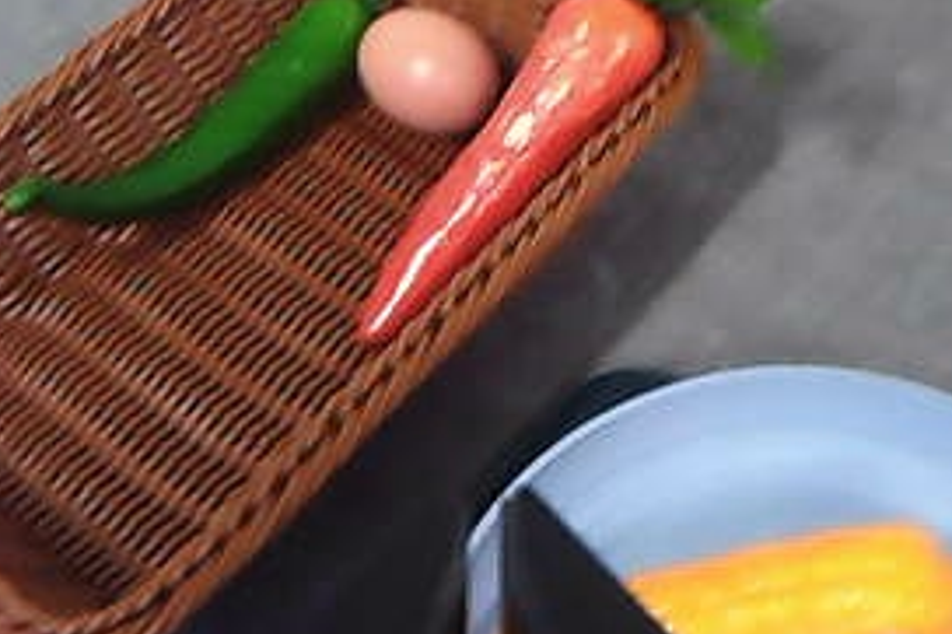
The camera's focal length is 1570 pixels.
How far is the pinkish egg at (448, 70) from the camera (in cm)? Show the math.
Real size ≈ 5.1 cm
Opposite edges: (358, 70), (498, 70)
Apparent size = 498 - 358 = 140 px
Depth = focal length × real size / apparent size = 1570 × 5.1 / 140 = 57.2 cm
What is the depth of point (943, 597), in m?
0.392
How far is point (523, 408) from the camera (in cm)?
50.8
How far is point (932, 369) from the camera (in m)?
0.498
